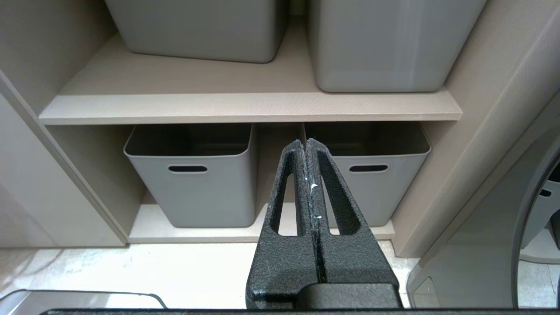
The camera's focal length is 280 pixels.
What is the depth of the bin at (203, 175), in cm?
59.4
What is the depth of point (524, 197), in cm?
36.8
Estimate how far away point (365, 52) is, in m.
0.451
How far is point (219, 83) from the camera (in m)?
0.538
